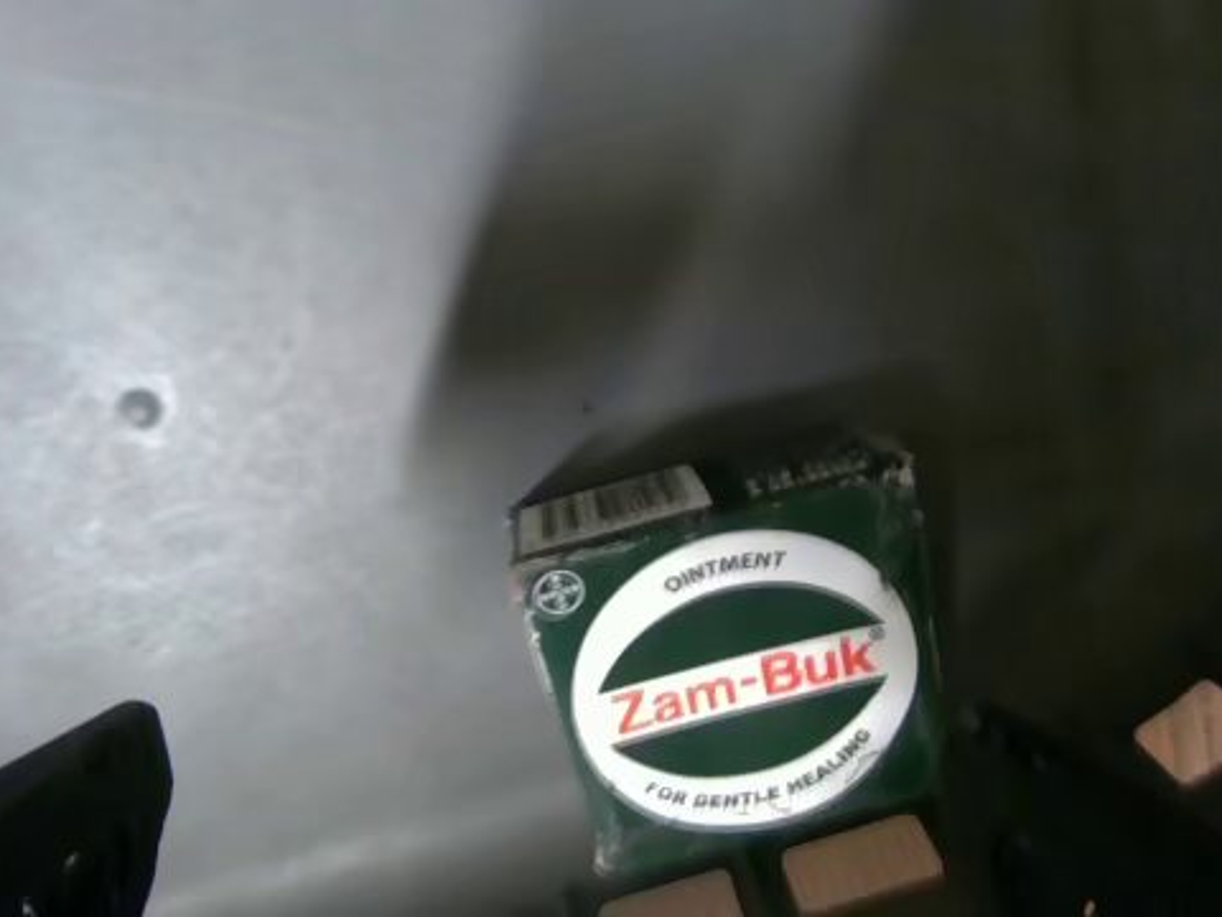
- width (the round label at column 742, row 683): 6cm
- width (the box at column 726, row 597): 6cm
